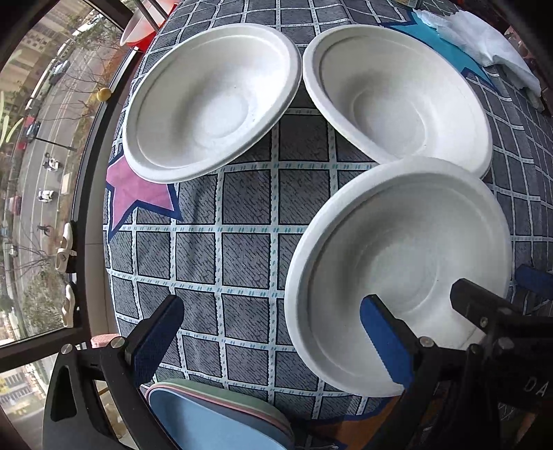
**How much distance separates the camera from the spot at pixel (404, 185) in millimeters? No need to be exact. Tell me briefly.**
The spot at pixel (404, 185) sits about 82 millimetres away.

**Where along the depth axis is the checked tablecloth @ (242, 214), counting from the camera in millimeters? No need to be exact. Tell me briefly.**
Somewhere near 147 millimetres.

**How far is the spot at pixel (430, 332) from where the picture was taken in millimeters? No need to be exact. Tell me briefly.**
Estimated at 105 millimetres.

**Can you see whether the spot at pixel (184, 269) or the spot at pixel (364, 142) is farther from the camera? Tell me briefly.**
The spot at pixel (184, 269).

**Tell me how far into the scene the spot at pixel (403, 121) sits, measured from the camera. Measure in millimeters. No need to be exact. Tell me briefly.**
126 millimetres.

